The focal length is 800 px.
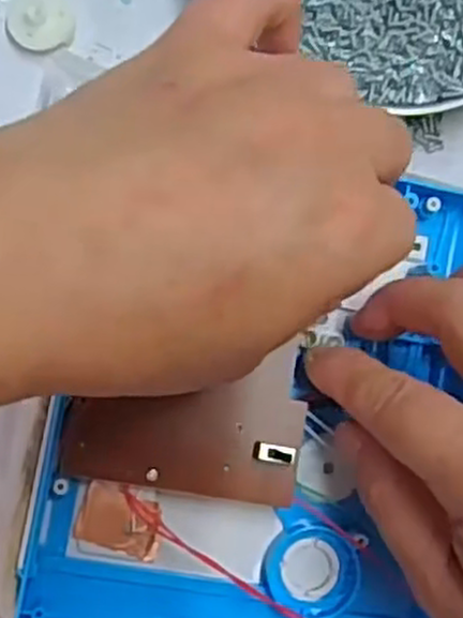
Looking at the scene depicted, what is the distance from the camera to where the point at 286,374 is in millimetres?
260

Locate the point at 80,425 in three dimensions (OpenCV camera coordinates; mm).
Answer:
(-47, 37, 249)

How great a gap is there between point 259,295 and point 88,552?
5.03 inches

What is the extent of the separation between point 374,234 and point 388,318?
0.210 ft

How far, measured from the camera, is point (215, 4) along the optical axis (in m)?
0.206

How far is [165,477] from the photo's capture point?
9.97 inches

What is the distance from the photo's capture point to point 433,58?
287 mm

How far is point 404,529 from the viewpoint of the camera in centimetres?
22.1

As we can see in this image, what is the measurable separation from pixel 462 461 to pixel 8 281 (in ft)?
0.383

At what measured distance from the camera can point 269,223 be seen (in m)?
0.171

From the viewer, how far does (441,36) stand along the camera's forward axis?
0.940 ft

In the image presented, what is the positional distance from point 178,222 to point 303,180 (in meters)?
0.030

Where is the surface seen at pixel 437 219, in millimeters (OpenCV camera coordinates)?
(70, -30, 275)

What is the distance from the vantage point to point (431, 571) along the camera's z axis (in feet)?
0.699

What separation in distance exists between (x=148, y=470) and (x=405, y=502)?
0.080m

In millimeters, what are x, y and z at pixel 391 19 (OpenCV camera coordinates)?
(56, -101, 289)

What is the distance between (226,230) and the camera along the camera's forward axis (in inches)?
6.64

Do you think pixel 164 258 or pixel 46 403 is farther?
pixel 46 403

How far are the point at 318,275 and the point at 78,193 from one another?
0.181ft
